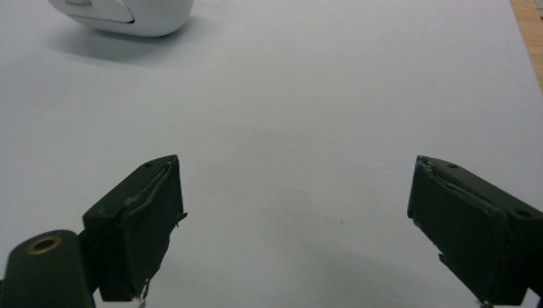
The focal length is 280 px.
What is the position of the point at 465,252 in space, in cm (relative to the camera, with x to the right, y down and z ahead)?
(5.1, 2.5, 7.2)

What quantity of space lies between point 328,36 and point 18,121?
25.8cm

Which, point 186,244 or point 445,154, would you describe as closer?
point 186,244

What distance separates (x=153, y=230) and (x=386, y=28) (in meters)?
0.28

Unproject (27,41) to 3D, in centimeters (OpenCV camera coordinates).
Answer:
(-23.0, -10.7, 26.2)

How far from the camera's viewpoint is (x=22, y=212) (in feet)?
0.51

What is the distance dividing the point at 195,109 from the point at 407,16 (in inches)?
9.21

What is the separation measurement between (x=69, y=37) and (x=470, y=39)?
37.7 centimetres

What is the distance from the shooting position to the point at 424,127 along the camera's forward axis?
187 millimetres

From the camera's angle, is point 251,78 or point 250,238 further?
point 251,78

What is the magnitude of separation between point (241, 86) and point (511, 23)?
270 millimetres

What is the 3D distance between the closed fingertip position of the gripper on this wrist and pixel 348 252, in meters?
0.06

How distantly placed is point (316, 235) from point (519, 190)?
0.12m

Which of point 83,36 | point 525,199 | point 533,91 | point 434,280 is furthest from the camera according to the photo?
point 83,36

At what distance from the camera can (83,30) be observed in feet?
0.90

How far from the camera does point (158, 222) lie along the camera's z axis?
0.08 m

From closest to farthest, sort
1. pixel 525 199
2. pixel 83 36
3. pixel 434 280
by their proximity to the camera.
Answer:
pixel 434 280
pixel 525 199
pixel 83 36

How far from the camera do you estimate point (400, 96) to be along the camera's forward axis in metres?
0.21

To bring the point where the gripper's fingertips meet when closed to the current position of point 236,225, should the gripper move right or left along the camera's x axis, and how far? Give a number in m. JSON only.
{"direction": "left", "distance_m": 0.027}

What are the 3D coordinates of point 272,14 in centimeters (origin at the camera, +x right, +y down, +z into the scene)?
(0.2, -14.3, 28.4)

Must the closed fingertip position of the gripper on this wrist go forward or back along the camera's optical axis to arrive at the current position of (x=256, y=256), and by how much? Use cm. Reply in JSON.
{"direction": "forward", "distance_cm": 2.6}

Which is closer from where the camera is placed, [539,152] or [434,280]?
[434,280]

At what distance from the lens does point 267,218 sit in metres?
0.15

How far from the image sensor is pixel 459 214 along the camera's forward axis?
0.07 m

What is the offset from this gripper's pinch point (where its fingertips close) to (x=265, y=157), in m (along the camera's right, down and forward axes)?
(-0.012, -0.007, 0.062)

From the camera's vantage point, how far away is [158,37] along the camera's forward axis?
0.26 metres

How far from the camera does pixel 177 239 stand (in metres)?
0.14
